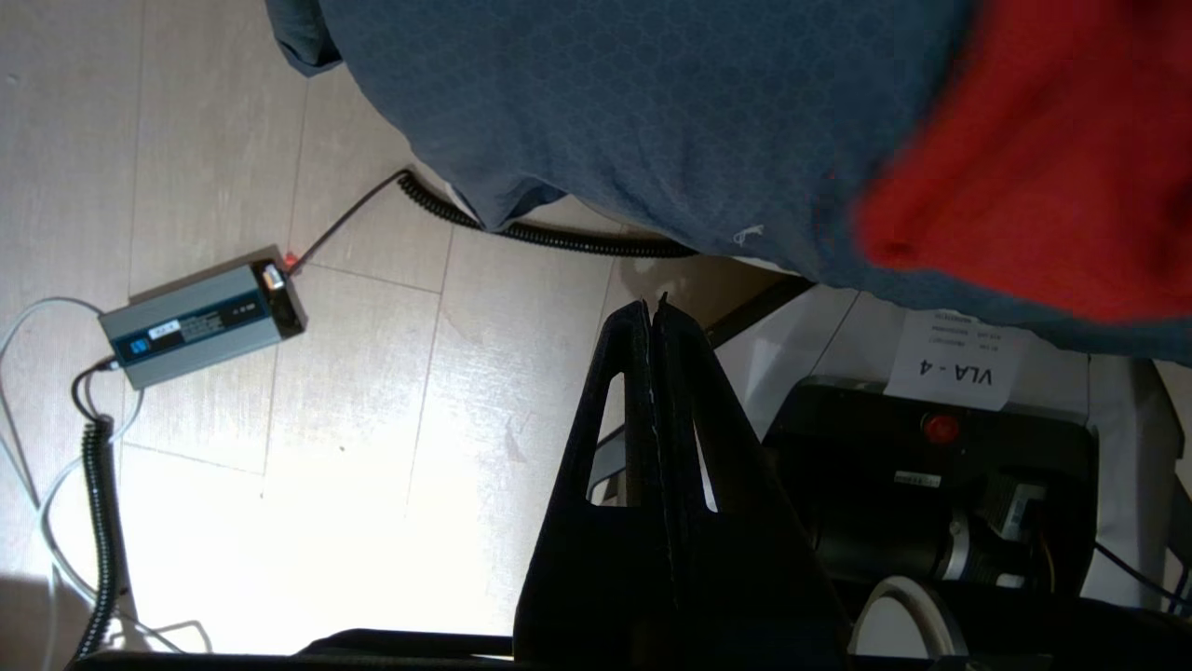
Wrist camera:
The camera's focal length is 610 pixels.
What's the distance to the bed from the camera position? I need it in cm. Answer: 20 centimetres
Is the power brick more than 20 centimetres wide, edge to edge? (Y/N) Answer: N
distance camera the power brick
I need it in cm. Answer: 76 centimetres
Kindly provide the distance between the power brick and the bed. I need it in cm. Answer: 75 centimetres
